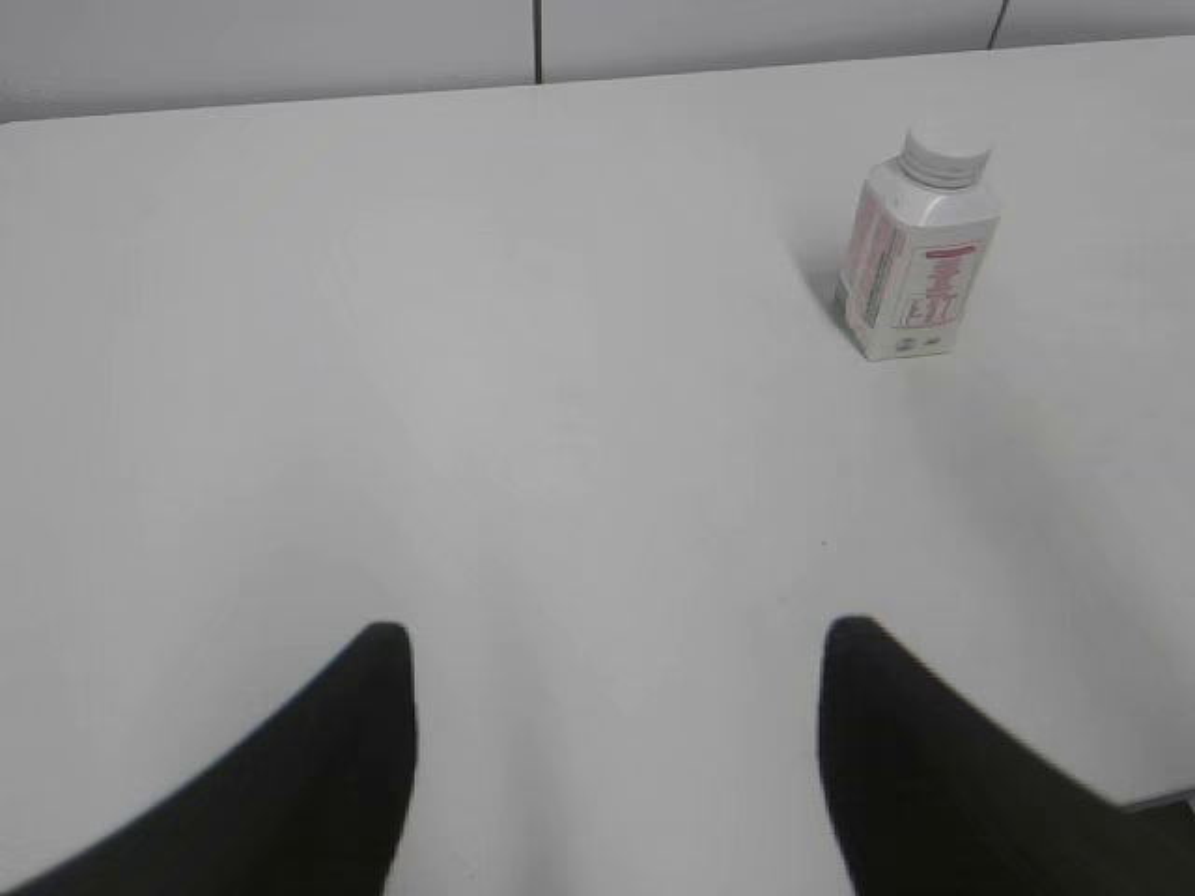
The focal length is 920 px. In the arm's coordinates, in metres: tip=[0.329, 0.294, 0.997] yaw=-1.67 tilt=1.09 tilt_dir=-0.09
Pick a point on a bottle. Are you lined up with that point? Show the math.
Bottle: at (912, 275)
Going straight down, the gripper lands: below the picture
Offset right in the picture ≈ 0.140 m
Offset up in the picture ≈ 0.286 m
Picture right, in the arm's axes = (cos(yaw), sin(yaw)) = (cos(-1.67), sin(-1.67)) = (-0.099, -0.995)
Picture up, in the arm's axes = (-sin(yaw), cos(yaw)) = (0.995, -0.099)
Move = offset right · picture right + offset up · picture up = 0.140 · (-0.099, -0.995) + 0.286 · (0.995, -0.099) = (0.271, -0.168) m
Goal = tip + move = (0.329, 0.294) + (0.271, -0.168) = (0.600, 0.126) m
Length of the move = √(0.271² + (-0.168)²) = 0.319 m
Lined up (within 0.02 m)? 0.319 ≥ 0.02, so no
